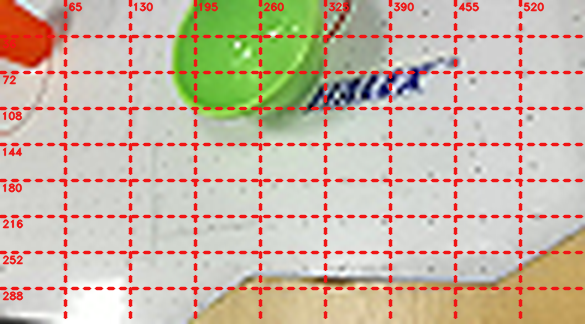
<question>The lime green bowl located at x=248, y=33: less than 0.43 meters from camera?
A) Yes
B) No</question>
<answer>A</answer>
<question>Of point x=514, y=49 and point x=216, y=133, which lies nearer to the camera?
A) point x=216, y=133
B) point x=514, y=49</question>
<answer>B</answer>
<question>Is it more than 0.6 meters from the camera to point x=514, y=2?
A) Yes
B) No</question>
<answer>B</answer>
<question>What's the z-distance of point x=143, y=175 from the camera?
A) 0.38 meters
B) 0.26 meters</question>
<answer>A</answer>
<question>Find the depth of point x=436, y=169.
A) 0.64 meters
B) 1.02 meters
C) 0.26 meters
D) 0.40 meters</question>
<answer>C</answer>
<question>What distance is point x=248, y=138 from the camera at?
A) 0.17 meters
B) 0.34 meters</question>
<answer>B</answer>
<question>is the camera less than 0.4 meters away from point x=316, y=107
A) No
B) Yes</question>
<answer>B</answer>
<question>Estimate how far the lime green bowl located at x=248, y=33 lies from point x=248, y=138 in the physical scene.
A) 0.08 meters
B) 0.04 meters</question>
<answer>A</answer>
